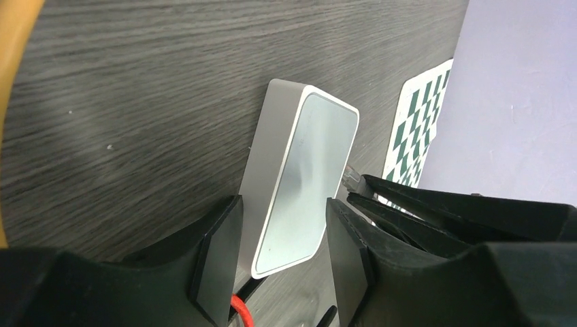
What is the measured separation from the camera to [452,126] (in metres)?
0.666

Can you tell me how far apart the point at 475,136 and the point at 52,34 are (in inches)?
29.45

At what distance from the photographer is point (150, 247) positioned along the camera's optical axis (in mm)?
82

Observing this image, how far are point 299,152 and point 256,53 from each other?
0.051m

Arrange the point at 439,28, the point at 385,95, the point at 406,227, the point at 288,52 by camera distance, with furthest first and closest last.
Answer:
the point at 439,28
the point at 385,95
the point at 406,227
the point at 288,52

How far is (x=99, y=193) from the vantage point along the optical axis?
0.095 m

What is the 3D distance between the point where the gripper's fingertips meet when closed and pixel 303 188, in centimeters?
1.8

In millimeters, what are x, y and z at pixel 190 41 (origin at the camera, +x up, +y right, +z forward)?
(44, -35, 105)

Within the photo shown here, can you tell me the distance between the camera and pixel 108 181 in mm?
97

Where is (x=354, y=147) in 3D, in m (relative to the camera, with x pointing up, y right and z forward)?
(0.016, 0.063, 0.277)

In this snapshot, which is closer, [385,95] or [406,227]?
[406,227]

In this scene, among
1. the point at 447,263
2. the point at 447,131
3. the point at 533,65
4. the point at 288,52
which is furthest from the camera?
the point at 447,131

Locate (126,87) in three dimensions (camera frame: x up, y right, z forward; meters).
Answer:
(0.024, -0.051, 0.092)

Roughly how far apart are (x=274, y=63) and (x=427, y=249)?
142 millimetres

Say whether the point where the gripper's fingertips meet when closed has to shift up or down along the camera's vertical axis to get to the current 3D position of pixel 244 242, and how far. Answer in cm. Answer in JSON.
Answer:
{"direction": "down", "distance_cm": 2.2}

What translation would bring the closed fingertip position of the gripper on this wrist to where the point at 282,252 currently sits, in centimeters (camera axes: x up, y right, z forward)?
(-3.2, 0.0, 1.9)

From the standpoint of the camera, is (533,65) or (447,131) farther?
(447,131)

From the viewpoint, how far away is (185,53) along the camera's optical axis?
0.105 meters

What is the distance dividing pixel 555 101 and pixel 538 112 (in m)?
0.029

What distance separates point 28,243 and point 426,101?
1.707 feet

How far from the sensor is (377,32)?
0.780ft

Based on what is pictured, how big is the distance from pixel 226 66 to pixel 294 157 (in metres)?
0.053

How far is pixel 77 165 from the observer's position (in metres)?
0.087

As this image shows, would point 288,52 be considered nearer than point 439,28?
Yes

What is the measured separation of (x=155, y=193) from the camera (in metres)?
0.113

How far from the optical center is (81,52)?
3.12 inches

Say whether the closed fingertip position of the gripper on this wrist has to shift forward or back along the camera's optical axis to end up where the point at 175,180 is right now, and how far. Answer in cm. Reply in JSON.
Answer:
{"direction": "back", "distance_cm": 3.0}
